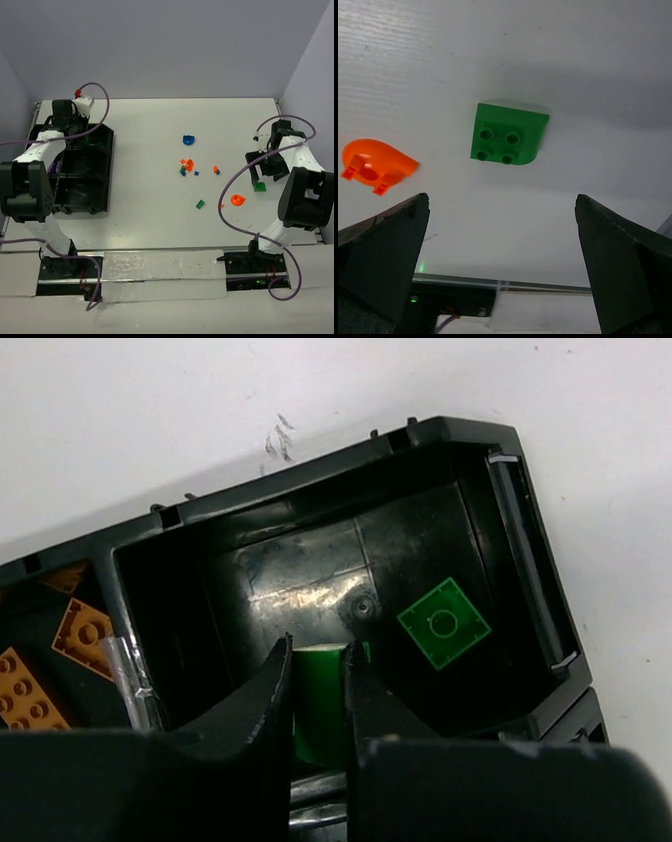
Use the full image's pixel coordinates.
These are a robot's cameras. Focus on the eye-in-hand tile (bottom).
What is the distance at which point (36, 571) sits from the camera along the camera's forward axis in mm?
192

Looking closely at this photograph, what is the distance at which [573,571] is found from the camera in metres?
0.23

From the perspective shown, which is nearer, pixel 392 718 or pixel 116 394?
pixel 392 718

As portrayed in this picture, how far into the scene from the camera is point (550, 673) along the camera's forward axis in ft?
0.64

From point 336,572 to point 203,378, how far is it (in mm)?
131

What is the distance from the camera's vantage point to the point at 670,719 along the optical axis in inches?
9.04

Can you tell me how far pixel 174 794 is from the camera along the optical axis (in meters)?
0.05

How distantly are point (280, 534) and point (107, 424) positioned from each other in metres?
0.12

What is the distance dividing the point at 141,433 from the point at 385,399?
13.7 centimetres

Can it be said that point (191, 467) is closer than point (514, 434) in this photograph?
No

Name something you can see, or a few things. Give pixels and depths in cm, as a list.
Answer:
- green tile (443, 623): 22.0 cm

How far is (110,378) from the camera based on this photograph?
271 mm

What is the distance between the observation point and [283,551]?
251 mm

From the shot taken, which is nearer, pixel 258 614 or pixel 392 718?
pixel 392 718

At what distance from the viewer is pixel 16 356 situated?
0.28m

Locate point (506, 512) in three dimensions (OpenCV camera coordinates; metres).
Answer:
(0.072, -0.033, 0.199)

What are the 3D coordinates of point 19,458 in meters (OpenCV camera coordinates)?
(-0.187, -0.078, 0.281)

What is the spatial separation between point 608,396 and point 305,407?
152mm
